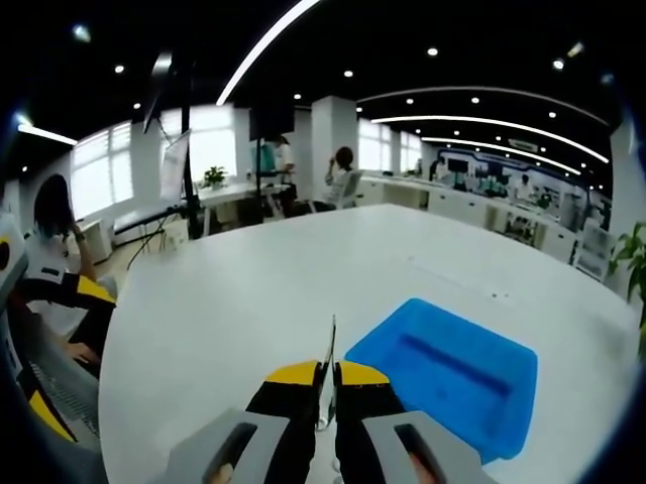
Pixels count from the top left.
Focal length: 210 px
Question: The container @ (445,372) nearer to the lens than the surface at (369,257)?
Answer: yes

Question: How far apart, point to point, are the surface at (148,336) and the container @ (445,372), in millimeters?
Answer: 377 mm or so.

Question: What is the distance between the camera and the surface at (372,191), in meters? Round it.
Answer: Approximately 3.20 m.

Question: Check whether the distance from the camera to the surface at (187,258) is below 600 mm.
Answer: yes

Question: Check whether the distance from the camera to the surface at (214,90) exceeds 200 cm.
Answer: yes

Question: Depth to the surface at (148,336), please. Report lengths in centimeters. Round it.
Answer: Maybe 21 cm.

